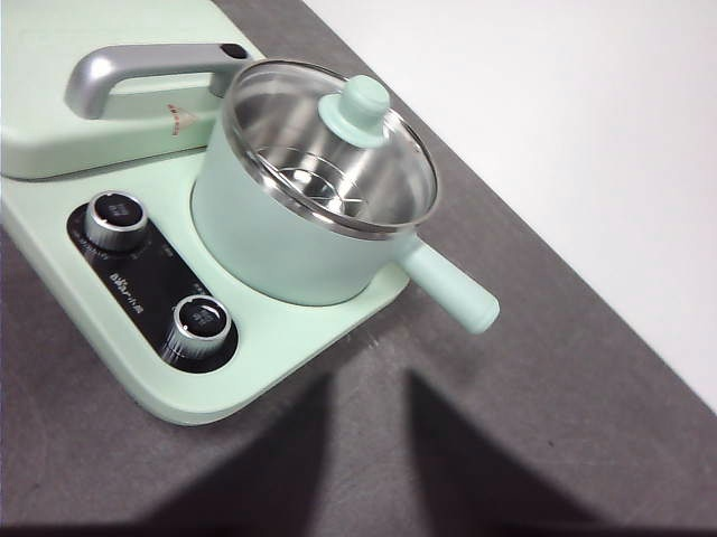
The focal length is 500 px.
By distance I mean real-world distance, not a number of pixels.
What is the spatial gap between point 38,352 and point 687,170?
671mm

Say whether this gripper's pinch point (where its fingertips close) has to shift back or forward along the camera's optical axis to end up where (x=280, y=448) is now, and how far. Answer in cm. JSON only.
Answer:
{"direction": "back", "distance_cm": 3.8}

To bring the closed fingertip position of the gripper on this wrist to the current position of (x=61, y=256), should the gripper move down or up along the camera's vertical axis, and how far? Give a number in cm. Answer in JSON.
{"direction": "up", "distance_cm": 3.5}

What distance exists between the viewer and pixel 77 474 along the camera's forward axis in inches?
11.04

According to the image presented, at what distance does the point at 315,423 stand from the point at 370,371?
33.6cm

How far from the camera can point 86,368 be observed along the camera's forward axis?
31.6cm

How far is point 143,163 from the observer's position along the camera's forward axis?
36.5 cm

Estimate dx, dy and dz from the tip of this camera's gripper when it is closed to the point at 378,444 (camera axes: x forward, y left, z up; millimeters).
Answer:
(263, -7, -107)

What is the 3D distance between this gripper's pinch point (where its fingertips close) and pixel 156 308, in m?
0.218

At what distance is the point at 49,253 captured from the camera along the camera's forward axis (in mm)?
292

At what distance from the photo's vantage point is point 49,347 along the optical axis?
313 millimetres

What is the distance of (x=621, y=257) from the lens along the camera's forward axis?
0.674 meters

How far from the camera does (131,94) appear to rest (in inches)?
13.07

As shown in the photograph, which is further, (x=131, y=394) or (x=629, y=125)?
(x=629, y=125)

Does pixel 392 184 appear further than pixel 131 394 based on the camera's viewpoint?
Yes

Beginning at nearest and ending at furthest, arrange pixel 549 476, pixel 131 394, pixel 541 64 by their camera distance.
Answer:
pixel 131 394 < pixel 549 476 < pixel 541 64

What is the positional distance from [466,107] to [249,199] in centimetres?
51.1

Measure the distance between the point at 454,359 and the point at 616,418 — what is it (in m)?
0.212

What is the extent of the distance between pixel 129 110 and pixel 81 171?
2.02 inches

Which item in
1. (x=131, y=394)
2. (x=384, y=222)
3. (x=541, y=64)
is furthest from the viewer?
(x=541, y=64)

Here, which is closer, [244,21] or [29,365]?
[29,365]

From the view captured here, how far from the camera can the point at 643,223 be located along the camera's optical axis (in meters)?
0.645

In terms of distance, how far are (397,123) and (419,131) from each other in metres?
0.357

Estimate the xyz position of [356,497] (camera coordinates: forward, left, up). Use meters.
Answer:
(0.353, 0.008, -0.161)

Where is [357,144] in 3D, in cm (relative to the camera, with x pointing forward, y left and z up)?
(32.8, 0.6, 7.9)

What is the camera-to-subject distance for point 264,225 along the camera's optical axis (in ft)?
1.010

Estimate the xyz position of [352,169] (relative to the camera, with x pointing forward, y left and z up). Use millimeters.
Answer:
(399, 12, 77)
